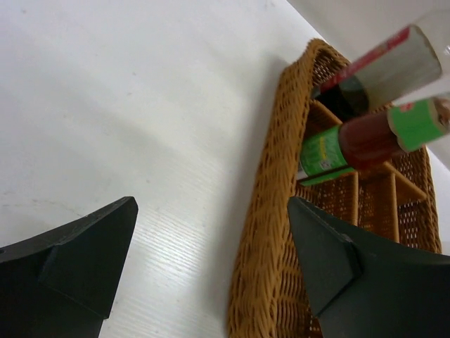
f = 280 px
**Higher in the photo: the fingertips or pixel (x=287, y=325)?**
the fingertips

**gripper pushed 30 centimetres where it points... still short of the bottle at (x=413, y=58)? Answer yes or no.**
no

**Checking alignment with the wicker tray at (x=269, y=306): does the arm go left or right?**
right

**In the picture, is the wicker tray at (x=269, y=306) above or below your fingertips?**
below

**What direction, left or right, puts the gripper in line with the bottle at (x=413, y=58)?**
right

